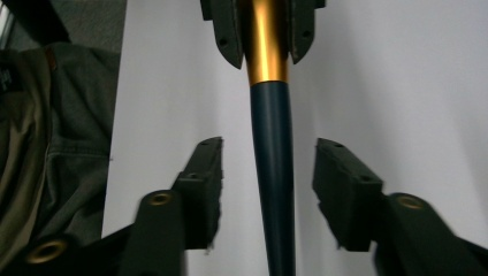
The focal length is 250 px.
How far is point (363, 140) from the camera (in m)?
0.200
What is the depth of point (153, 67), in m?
0.221
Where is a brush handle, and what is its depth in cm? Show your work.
Position in the image: (269, 94)
Edge pixels: (258, 180), (293, 177)
Apparent size = √((293 - 258)² + (180 - 177)²) = 35 px
Physical size ≈ 1.4 cm
Distance = focal length × physical size / apparent size = 250 × 1.4 / 35 = 10.0 cm
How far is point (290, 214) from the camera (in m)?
0.101
